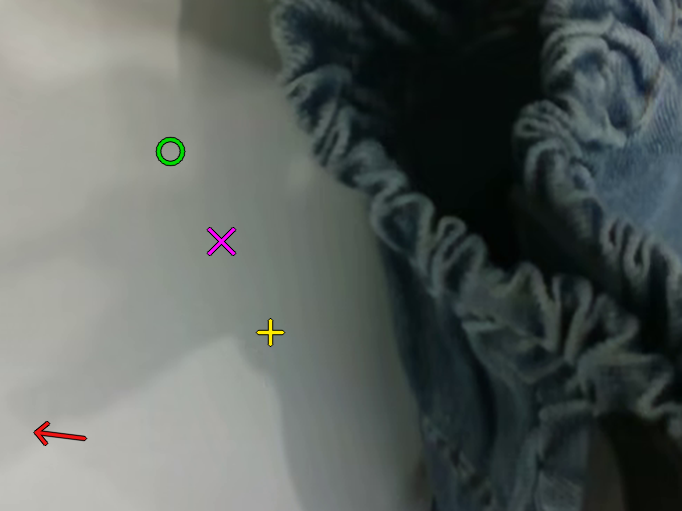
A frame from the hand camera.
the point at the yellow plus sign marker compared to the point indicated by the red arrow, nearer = point indicated by the red arrow
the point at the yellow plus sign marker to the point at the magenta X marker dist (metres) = 0.029
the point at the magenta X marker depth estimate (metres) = 0.177
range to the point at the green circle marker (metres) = 0.161
